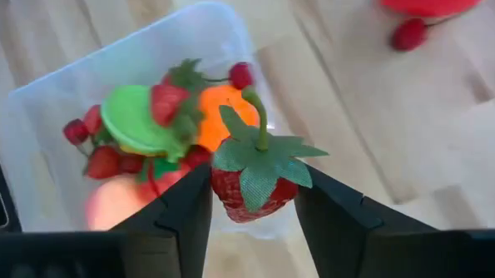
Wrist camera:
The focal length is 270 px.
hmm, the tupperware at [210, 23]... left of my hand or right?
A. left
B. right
A

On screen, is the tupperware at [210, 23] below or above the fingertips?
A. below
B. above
B

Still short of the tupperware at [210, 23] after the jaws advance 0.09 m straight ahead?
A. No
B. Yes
B

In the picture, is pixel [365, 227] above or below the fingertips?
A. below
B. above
A

